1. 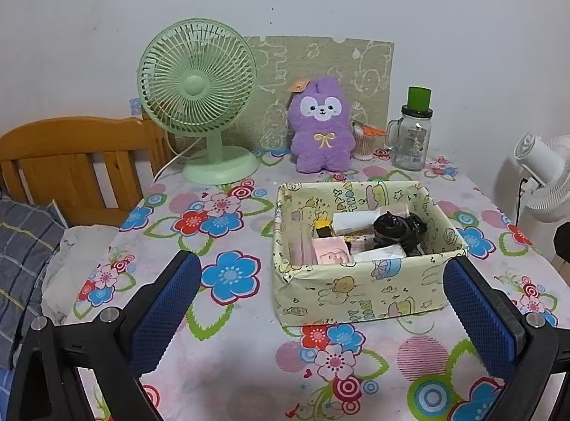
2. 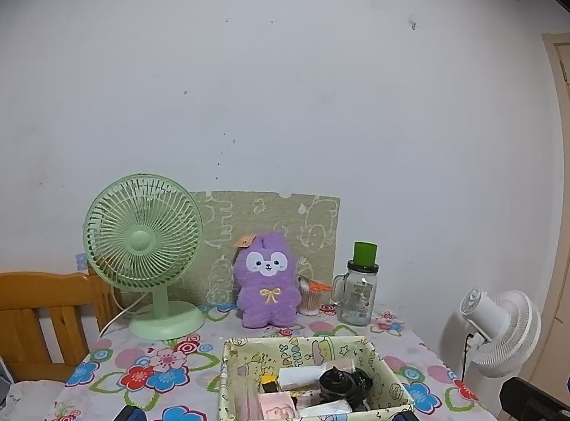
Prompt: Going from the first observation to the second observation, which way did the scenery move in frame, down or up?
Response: down

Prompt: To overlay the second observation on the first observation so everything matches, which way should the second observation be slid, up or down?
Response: up

